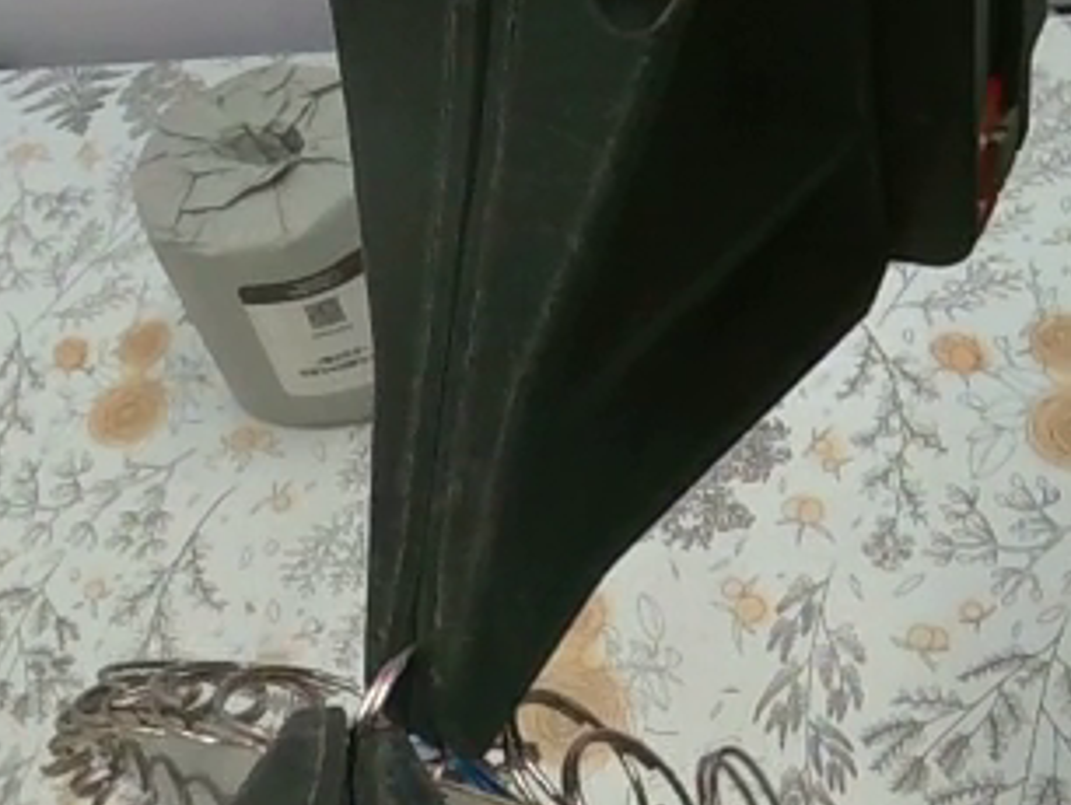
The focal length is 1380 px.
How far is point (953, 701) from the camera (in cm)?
47.2
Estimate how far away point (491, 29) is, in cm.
13.0
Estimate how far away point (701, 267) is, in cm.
14.5
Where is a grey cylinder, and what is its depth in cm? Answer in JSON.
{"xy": [246, 159], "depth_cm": 54.2}
